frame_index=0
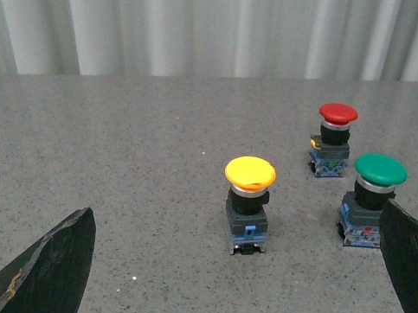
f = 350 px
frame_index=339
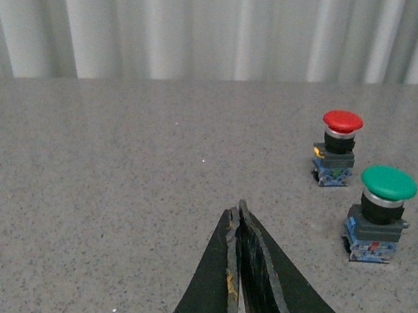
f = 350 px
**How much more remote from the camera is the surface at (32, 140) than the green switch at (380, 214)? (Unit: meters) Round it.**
Approximately 0.19 m.

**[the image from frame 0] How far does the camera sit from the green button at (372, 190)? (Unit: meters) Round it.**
Approximately 0.27 m.

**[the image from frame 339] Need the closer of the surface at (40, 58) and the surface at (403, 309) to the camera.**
The surface at (403, 309).

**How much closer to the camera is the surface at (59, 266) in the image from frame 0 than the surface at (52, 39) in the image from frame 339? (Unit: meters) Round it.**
0.58 m.

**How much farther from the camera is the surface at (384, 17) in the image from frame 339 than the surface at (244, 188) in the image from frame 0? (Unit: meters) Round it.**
0.35 m.

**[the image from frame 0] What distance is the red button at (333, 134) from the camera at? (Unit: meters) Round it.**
Approximately 0.36 m.

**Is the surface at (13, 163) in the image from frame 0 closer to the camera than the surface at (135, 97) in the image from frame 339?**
Yes.

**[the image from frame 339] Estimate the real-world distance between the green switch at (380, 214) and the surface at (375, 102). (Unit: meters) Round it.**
Approximately 0.38 m.

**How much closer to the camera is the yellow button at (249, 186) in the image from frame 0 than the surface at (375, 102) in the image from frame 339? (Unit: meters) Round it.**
0.33 m.

